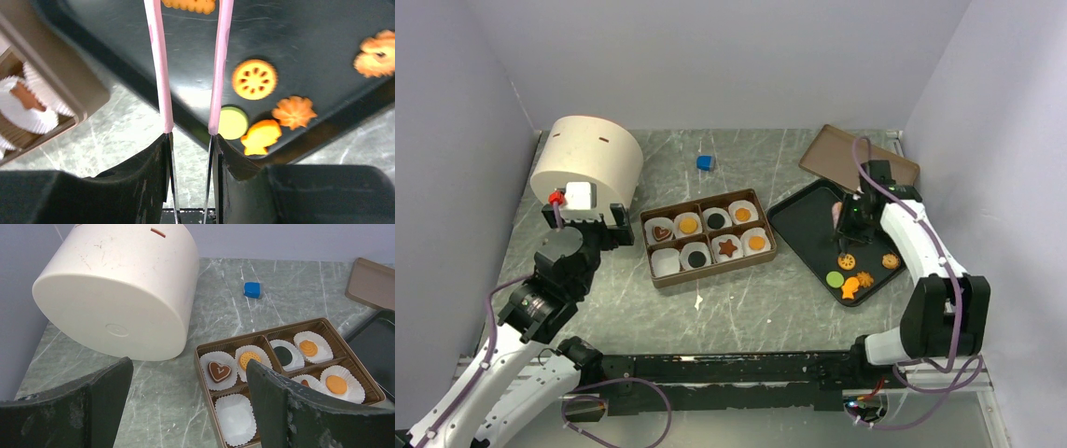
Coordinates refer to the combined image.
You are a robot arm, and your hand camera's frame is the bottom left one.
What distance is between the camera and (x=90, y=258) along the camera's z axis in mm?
242

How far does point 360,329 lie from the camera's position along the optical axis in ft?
1.65

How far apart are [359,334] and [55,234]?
84.9 cm

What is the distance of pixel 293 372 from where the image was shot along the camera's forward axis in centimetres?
39.6

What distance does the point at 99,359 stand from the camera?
438 mm

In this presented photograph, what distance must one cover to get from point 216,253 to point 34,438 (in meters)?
0.65

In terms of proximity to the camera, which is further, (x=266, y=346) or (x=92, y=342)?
(x=266, y=346)

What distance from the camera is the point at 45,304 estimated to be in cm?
28.6

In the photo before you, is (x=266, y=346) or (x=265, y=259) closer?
(x=266, y=346)

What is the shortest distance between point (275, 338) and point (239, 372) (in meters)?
0.13

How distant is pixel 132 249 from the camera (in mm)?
259

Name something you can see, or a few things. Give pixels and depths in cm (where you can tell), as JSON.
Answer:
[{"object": "ridged orange round", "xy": [248, 356]}, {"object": "heart", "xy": [219, 371], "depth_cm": 42.4}, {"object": "empty cup", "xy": [235, 418], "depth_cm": 38.3}, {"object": "white drum", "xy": [117, 294], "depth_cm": 25.2}, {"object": "orange spiral", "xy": [308, 347], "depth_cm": 46.6}, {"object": "plain orange round", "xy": [336, 383], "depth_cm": 42.7}]

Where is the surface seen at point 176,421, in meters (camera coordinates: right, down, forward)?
(-0.038, 0.160, 0.380)

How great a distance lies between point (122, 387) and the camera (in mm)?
128

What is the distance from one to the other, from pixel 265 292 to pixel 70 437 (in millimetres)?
576

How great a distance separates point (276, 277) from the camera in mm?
608

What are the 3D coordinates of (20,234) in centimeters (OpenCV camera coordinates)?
(-37.9, -22.1, 43.0)

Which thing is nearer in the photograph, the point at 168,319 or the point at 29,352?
the point at 168,319
